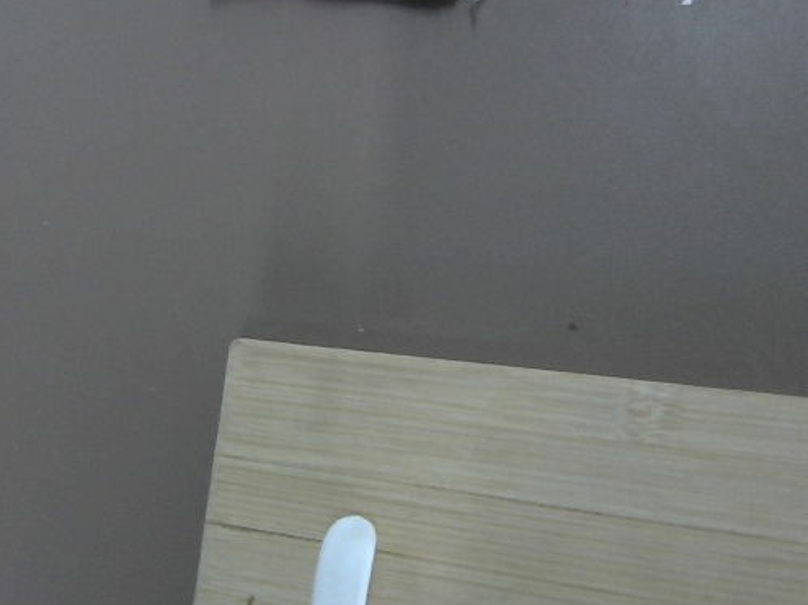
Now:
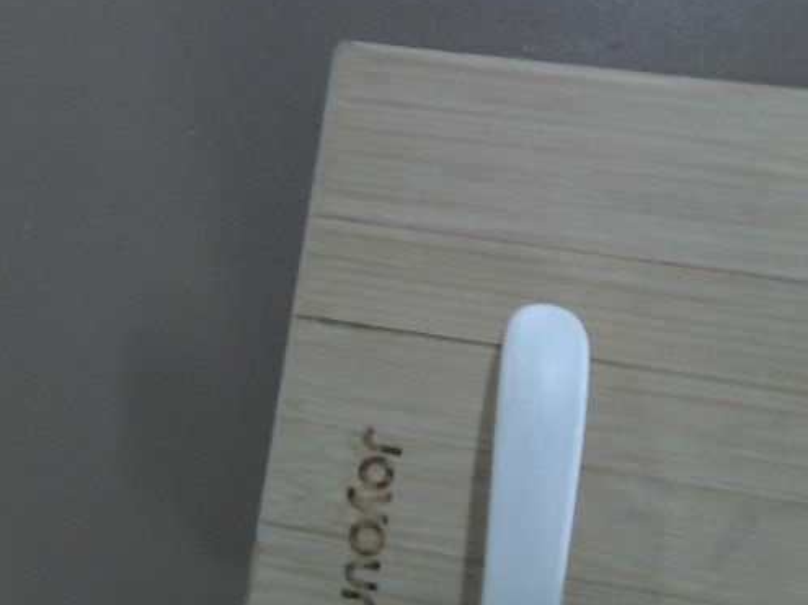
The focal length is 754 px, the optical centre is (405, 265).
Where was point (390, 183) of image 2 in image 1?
[263, 434]
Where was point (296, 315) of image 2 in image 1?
[207, 521]
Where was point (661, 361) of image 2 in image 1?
[429, 553]
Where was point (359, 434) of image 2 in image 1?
[245, 600]
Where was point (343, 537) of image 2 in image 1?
out of view
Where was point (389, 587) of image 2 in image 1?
out of view
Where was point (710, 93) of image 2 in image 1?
[458, 372]
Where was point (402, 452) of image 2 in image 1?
out of view
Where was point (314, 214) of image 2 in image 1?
[218, 454]
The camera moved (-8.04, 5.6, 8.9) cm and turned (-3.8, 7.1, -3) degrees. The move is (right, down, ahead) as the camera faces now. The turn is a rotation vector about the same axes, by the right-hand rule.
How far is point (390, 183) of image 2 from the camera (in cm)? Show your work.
In image 1: (263, 434)
Lens distortion: small
Without the rotation = (263, 434) rotated by (3.8, -7.1, 3) degrees = (158, 376)
Parallax in x = 158 − 390 = -232 px
Pixels from centre = 158 − 405 = -247 px
Depth = (focal length × move right − pixels from centre × move ahead) / parallax = (754 × (-8.04) − (-247) × 8.9) / (-232) = (-6062.16 − (-2198.3)) / (-232) = -3863.86 / (-232) = 16.7 cm
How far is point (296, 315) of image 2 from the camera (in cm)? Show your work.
In image 1: (207, 521)
Lens distortion: small
Without the rotation = (207, 521) rotated by (3.8, -7.1, 3) degrees = (96, 463)
Parallax in x = 96 − 296 = -200 px
Pixels from centre = 96 − 405 = -309 px
Depth = (focal length × move right − pixels from centre × move ahead) / parallax = (754 × (-8.04) − (-309) × 8.9) / (-200) = (-6062.16 − (-2750.1)) / (-200) = -3312.06 / (-200) = 16.6 cm
